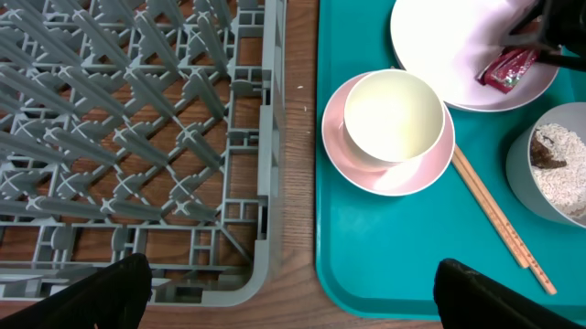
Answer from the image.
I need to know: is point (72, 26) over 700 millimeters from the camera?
no
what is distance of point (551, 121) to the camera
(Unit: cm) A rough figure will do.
around 30 centimeters
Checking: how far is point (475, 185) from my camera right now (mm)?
around 296 millimeters
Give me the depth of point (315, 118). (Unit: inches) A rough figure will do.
around 13 inches
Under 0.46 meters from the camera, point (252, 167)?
yes
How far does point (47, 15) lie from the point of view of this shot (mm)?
around 332 millimeters
